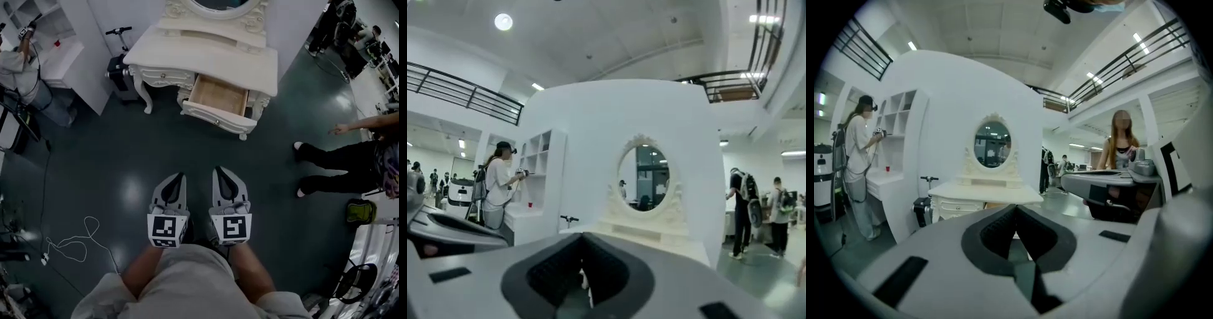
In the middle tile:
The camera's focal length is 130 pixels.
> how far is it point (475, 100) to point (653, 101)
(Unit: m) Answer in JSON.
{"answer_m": 4.00}
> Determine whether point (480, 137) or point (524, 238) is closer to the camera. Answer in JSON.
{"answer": "point (524, 238)"}
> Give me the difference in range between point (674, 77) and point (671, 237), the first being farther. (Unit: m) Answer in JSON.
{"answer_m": 3.72}
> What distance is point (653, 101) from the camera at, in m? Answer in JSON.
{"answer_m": 1.18}
